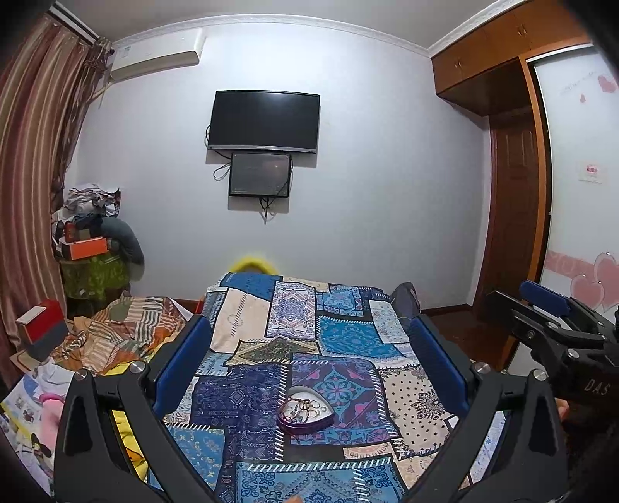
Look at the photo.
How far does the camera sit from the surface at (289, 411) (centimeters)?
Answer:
34.9cm.
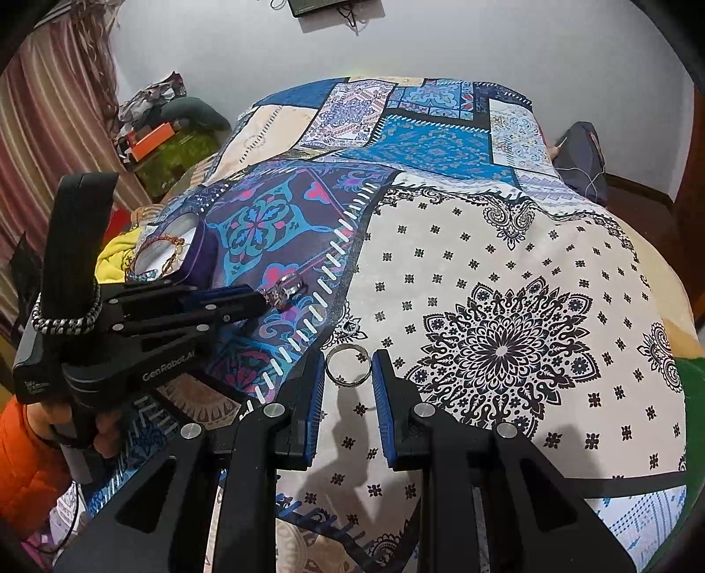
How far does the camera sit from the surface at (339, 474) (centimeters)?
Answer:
11.3cm.
